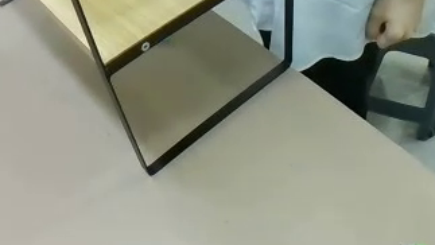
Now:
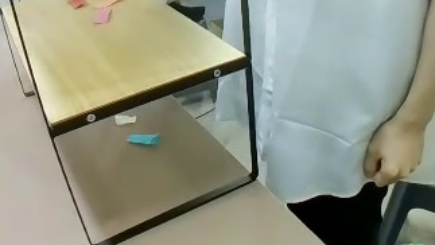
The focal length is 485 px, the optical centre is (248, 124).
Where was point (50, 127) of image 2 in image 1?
[105, 66]
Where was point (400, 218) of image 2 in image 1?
[376, 59]
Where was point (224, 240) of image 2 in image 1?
[279, 137]
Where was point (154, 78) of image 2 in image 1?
out of view
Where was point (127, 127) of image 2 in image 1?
hidden
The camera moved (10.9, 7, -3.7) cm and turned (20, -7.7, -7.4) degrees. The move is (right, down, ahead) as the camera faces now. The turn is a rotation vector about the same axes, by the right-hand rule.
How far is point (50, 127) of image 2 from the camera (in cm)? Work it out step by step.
Same point in image 1: (105, 66)
Lens distortion: too large to triangulate
Estimated depth ≈ 39.6 cm
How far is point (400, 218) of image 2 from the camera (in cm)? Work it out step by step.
Same point in image 1: (376, 59)
Lens distortion: too large to triangulate
Estimated depth ≈ 131.6 cm
